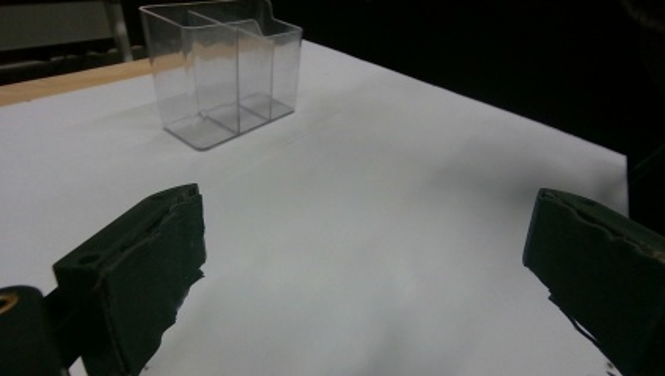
Prompt: What's the z-distance of the point at (601, 246) from the camera? I need it in m. Just the number.
Response: 0.069

Prompt: Which would the camera see as farther away: the point at (195, 312) or the point at (39, 124)?
Response: point at (39, 124)

Prompt: Is the point at (328, 326) less than 0.4 meters away from where the picture was taken?
Response: yes

Prompt: What's the depth to the point at (297, 169)? I need it in m. Just the number.
Response: 0.292

